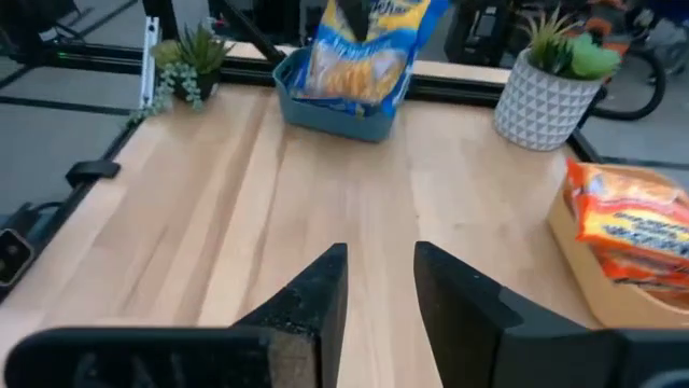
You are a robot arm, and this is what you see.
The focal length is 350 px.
Is the orange-and-yellow crinkly plastic Maruchan packet near <630, 206> positioned on the left of my jaws? (yes/no)

no

In the image, should the orange-and-yellow crinkly plastic Maruchan packet near <630, 206> move up or down to reach the blue bin near <369, 128>?

up

Answer farther or closer: relative to the camera, which way must the blue bin near <369, 128> move to reach the orange-and-yellow crinkly plastic Maruchan packet near <630, 206>?

closer

In the photo, does the blue bin near <369, 128> lie right or left of the orange-and-yellow crinkly plastic Maruchan packet near <630, 206>?

left

